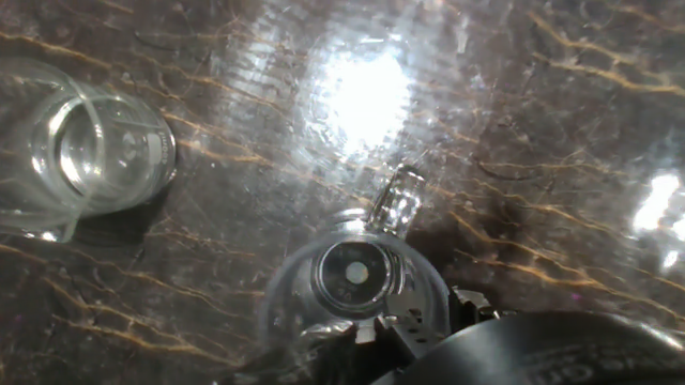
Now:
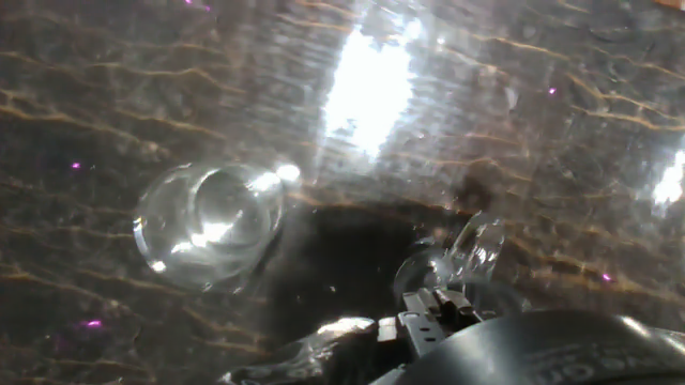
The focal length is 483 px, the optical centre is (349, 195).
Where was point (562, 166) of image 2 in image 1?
[517, 127]
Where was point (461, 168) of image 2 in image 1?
[396, 122]
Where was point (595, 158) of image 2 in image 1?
[558, 120]
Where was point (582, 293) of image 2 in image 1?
[534, 287]
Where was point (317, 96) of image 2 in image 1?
[223, 21]
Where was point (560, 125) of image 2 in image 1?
[517, 76]
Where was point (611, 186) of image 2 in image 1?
[575, 155]
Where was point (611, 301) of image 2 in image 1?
[568, 298]
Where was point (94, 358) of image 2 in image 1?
out of view
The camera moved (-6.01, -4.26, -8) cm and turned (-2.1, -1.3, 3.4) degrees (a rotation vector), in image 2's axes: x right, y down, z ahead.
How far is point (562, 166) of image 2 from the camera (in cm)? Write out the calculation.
Match in image 1: (517, 127)
Lens distortion: small
Without the rotation = (517, 127) rotated by (2.1, 1.3, -3.4) degrees = (526, 98)
Disparity in y = 98 − 166 = -68 px
Pixels from centre = 98 − 195 = -97 px
Depth = (focal length × move down − pixels from centre × move ahead) ÷ disparity = (483 × (-4.26) − (-97) × (-8)) ÷ (-68) = (-2057.58 − 776) ÷ (-68) = -2833.58 ÷ (-68) = 41.7 cm
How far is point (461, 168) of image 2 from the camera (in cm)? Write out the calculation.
Match in image 1: (396, 122)
Lens distortion: small
Without the rotation = (396, 122) rotated by (2.1, 1.3, -3.4) degrees = (402, 101)
Disparity in y = 101 − 168 = -67 px
Pixels from centre = 101 − 195 = -94 px
Depth = (focal length × move down − pixels from centre × move ahead) ÷ disparity = (483 × (-4.26) − (-94) × (-8)) ÷ (-67) = (-2057.58 − 752) ÷ (-67) = -2809.58 ÷ (-67) = 41.9 cm
